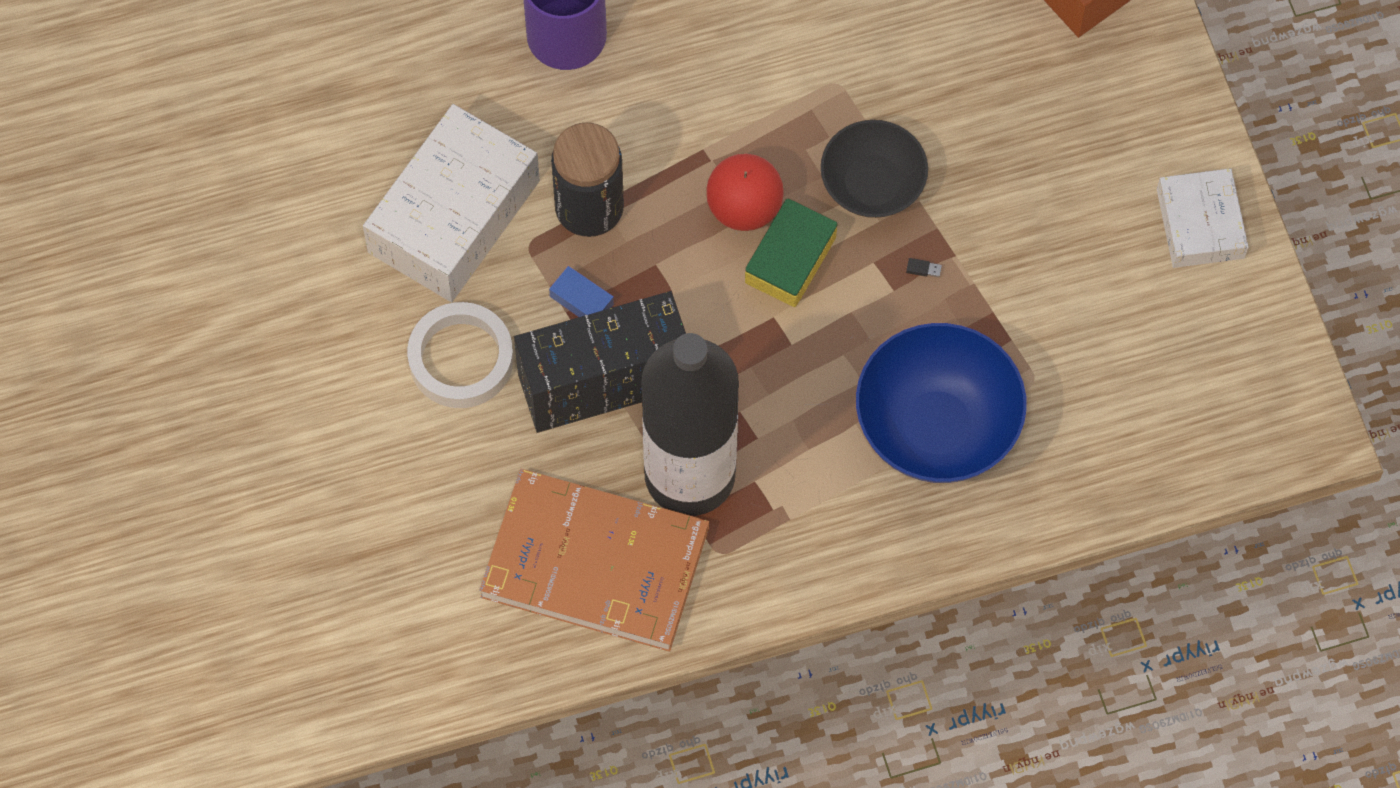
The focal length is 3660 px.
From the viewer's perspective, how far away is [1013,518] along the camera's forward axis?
3509 millimetres

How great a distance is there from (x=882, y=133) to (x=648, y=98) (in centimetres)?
23.9

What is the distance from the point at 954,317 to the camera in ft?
11.768

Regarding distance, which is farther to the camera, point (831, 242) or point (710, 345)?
point (831, 242)

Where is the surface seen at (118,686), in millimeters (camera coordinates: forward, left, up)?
(3443, 546, -275)

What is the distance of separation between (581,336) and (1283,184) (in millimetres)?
1412

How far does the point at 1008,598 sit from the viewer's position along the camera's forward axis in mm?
4377

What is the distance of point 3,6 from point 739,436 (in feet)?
2.880

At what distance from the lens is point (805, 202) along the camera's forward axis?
3.633 metres

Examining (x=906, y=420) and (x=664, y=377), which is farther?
(x=906, y=420)

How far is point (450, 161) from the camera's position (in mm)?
3576

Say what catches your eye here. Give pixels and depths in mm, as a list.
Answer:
- plug [923, 268]: 3599 mm

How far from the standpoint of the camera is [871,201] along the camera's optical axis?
362.9 centimetres

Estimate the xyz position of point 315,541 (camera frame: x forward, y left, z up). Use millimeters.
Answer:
(3498, 367, -141)

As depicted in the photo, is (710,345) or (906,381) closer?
(710,345)

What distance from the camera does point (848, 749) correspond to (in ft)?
14.129

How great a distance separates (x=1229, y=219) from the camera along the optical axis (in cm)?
359.6

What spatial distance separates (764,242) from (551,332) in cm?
24.7
